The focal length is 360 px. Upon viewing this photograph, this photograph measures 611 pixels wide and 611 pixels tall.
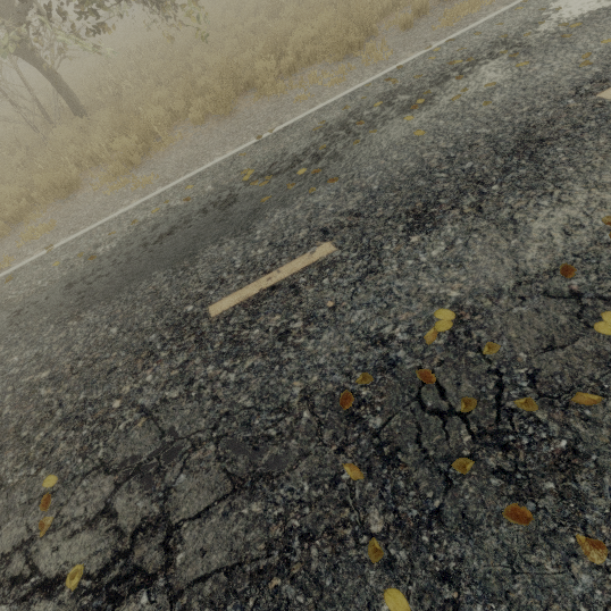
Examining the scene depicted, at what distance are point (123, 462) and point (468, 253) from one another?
3550 mm

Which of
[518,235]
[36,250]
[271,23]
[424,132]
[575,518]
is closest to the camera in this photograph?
[575,518]

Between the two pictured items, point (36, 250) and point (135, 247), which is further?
point (36, 250)

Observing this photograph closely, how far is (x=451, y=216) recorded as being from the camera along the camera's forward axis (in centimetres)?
376

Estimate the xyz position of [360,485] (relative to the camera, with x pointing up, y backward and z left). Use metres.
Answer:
(-1.21, -2.45, -0.37)

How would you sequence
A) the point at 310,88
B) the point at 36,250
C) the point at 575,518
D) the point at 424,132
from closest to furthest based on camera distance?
the point at 575,518 → the point at 424,132 → the point at 36,250 → the point at 310,88

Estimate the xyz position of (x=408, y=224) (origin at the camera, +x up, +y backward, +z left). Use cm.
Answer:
(84, -386, -106)

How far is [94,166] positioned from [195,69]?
418 centimetres

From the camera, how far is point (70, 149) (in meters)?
8.96

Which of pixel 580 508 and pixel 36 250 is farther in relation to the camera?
pixel 36 250

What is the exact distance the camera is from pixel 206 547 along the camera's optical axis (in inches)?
95.9

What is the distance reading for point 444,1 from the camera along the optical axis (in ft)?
28.4

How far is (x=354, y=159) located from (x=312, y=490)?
13.5 ft

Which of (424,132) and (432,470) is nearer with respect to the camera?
(432,470)

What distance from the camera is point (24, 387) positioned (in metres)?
3.89

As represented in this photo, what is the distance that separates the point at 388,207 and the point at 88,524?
408cm

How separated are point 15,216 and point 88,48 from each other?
13.3 ft

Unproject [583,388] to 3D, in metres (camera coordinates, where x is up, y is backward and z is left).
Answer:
(-0.55, -2.48, -1.83)

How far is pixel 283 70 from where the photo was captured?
8.49m

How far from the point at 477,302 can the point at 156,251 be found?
4021 mm

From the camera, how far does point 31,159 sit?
10.3 metres

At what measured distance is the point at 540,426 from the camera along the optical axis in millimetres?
2409

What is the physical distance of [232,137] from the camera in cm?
728
